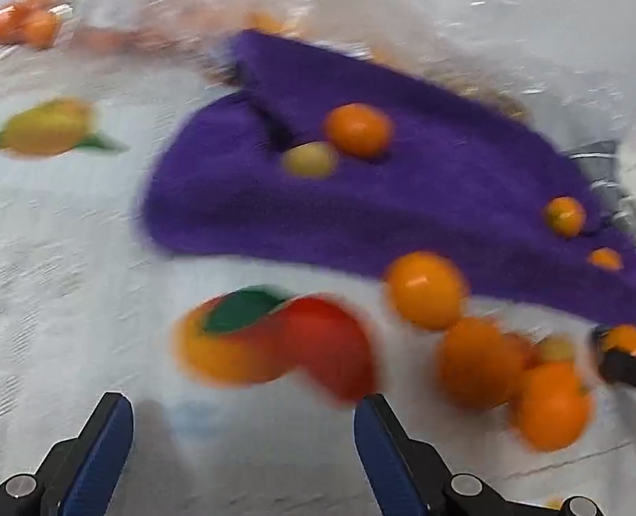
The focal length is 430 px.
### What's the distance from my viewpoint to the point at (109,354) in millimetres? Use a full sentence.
In this image, the depth of the point at (109,354) is roughly 132 mm.

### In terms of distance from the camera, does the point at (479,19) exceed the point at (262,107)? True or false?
True.

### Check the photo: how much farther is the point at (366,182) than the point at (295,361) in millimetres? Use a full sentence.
The depth of the point at (366,182) exceeds that of the point at (295,361) by 92 mm.

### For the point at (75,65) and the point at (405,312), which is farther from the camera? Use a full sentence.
Of the point at (75,65) and the point at (405,312), the more distant from the viewpoint is the point at (75,65).

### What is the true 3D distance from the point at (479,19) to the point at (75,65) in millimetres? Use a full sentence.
The 3D distance between the point at (479,19) and the point at (75,65) comes to 392 mm.

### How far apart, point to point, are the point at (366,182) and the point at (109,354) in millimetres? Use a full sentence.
The estimated distance from the point at (109,354) to the point at (366,182) is 173 mm.

